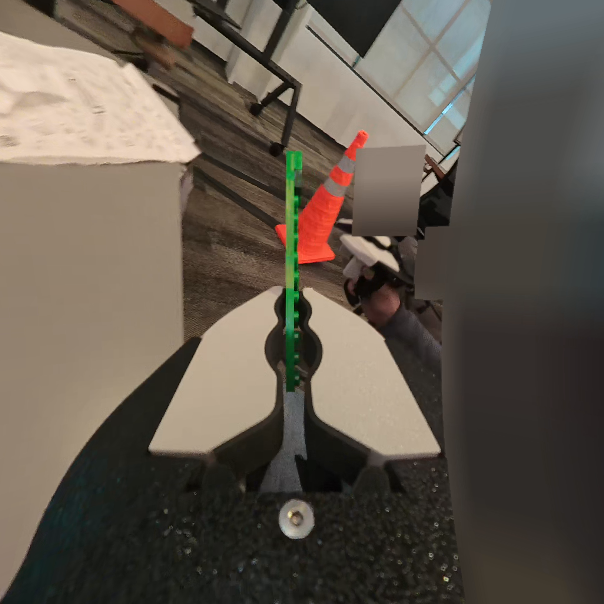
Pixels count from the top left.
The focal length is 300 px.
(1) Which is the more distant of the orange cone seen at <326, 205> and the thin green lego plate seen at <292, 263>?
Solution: The orange cone is deeper.
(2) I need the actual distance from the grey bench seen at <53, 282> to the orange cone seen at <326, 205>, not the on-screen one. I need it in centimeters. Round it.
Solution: Around 139cm.
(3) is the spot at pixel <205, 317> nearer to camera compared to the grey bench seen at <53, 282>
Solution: No.
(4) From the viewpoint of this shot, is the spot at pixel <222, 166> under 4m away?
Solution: Yes.
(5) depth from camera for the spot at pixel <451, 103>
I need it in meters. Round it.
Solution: Approximately 4.11m.
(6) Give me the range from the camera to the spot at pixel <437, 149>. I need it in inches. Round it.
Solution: I'd say 177in.
